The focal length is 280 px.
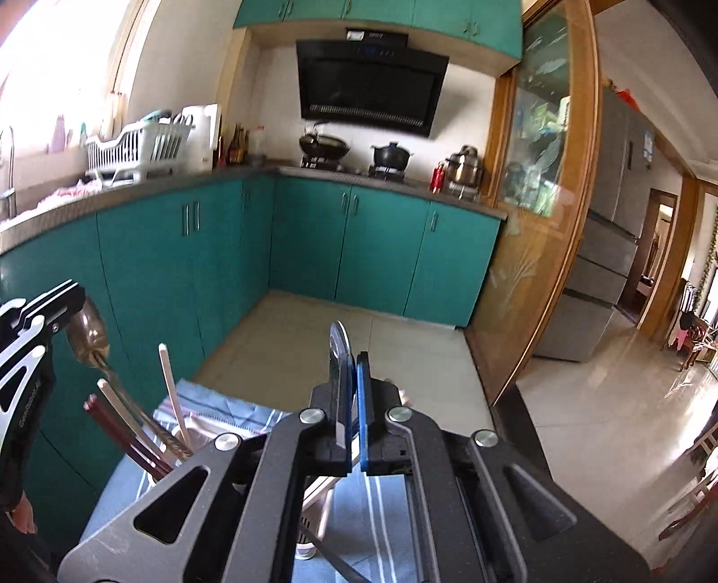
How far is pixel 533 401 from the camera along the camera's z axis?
1147mm

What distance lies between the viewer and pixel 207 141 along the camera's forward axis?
2.645 feet

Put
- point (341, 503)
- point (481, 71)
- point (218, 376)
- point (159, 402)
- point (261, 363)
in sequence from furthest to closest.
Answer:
1. point (481, 71)
2. point (261, 363)
3. point (218, 376)
4. point (159, 402)
5. point (341, 503)

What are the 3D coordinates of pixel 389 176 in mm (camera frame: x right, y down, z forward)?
(204, -684, 1534)

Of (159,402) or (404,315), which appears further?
(404,315)

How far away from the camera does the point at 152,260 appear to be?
63.3 cm

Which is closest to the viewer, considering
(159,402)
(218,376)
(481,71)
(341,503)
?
(341,503)

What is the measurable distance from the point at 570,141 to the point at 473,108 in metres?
1.038

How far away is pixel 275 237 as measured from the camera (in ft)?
5.022

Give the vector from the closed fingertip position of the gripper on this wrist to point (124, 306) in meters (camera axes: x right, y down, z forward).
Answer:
(-0.608, 0.002, 0.410)

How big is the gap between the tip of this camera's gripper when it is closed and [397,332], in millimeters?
1469

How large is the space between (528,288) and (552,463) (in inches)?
31.69

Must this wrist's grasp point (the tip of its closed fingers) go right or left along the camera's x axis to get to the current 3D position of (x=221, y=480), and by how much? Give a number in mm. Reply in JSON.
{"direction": "left", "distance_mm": 35}

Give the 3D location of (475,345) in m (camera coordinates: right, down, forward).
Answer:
(0.697, 0.311, 1.473)

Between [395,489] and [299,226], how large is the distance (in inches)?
55.11

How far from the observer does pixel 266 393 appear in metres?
1.012

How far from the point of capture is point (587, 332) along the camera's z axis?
1.364 metres

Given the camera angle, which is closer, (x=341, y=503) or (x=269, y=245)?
(x=341, y=503)

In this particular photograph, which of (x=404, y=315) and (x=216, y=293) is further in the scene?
(x=404, y=315)

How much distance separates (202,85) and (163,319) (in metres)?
1.364

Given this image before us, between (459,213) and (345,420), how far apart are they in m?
1.474

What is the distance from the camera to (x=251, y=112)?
164.3cm

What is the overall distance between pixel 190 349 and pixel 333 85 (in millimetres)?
1670

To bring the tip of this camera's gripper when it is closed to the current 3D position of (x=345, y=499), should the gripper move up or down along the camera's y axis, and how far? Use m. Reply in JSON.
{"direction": "down", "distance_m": 0.233}

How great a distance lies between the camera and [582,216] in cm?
72.3

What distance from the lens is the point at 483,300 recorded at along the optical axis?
4.944 feet

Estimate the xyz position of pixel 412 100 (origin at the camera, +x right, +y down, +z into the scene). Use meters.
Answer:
(0.357, -1.196, 1.409)
